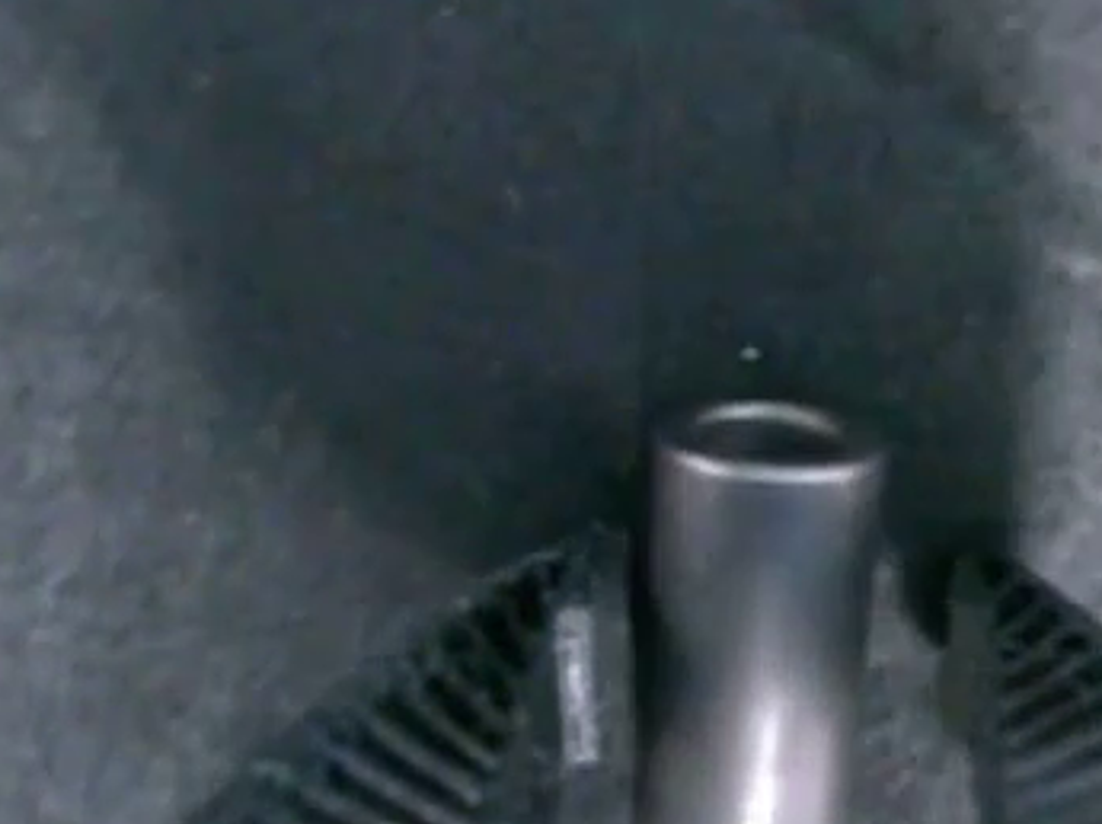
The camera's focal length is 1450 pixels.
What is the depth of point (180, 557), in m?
0.14
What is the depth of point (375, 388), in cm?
13.2
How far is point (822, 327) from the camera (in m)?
0.13
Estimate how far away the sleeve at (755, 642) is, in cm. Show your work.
Physical span ~ 1.8 cm
Edges: (645, 631), (864, 653)
Span in pixels = sqrt((864 - 645)**2 + (653 - 631)**2) = 220 px
Distance from the camera = focal length * physical span / span in pixels = 1450 * 1.8 / 220 = 11.9 cm
